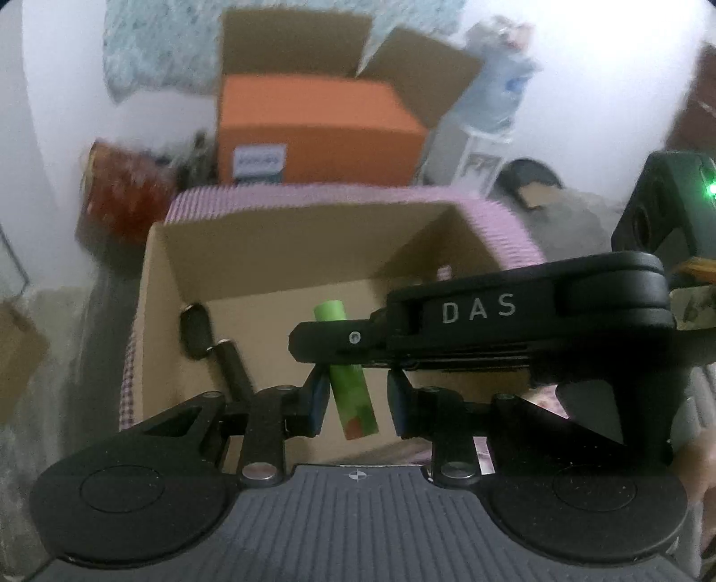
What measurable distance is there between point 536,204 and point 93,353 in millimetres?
1887

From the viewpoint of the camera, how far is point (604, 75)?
118.4cm

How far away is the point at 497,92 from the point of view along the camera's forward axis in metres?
1.039

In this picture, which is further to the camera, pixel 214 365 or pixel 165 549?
pixel 214 365

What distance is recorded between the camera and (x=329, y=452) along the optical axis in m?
0.254

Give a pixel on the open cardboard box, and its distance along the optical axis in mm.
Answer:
[291, 224], 291 mm

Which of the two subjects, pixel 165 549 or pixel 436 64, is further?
pixel 436 64

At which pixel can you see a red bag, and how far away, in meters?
(125, 193), 0.691 meters

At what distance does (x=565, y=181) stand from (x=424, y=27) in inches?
55.54

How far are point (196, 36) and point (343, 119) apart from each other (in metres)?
0.779

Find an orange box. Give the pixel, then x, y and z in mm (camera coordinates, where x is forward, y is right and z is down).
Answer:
[313,126], at (536, -81, -297)

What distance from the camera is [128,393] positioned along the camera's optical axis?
0.244m

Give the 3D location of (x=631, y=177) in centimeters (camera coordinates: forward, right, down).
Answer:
(190.1, 216.9, -93.1)

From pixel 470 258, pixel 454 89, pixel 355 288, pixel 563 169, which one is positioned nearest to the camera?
pixel 470 258

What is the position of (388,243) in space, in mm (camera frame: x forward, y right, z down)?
(349, 30, -53)

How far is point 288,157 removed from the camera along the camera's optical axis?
569mm

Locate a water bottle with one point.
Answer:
[492,103]

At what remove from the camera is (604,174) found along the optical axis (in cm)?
180.5

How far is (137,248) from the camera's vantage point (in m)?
0.898

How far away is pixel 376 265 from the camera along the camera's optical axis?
1.209ft

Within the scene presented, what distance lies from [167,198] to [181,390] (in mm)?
781
